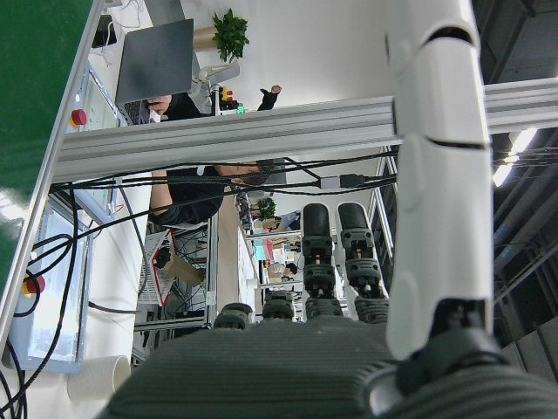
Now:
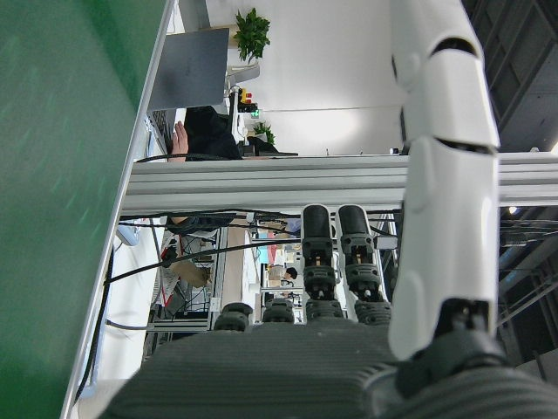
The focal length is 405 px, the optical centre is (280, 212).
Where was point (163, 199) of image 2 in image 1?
[116, 158]
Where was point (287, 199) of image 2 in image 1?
[231, 148]
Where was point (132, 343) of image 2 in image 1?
[121, 328]
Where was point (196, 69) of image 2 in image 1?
[163, 59]
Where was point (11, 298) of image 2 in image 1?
out of view
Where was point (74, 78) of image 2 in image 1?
out of view
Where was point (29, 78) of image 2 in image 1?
out of view
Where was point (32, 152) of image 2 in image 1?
out of view
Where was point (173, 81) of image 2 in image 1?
[142, 73]
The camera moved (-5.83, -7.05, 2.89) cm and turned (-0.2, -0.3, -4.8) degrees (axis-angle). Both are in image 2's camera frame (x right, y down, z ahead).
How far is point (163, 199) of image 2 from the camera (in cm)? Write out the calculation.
Match in image 1: (116, 158)
Lens distortion: small
Corrected for the turn = (116, 158) rotated by (0.2, 0.3, 4.8) degrees = (124, 143)
Shift in y = 143 - 199 = -56 px
Pixels from centre = 143 - 212 = -69 px
Depth = (focal length · move down - pixels from centre · move ahead) / shift = (405 · (-7.05) - (-69) · 2.89) / (-56) = (-2855.25 - (-199.41)) / (-56) = -2655.84 / (-56) = 47.4 cm
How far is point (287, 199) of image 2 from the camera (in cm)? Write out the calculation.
Match in image 1: (231, 148)
Lens distortion: small
Corrected for the turn = (231, 148) rotated by (0.2, 0.3, 4.8) degrees = (239, 143)
Shift in y = 143 - 199 = -56 px
Pixels from centre = 143 - 212 = -69 px
Depth = (focal length · move down - pixels from centre · move ahead) / shift = (405 · (-7.05) - (-69) · 2.89) / (-56) = (-2855.25 - (-199.41)) / (-56) = -2655.84 / (-56) = 47.4 cm
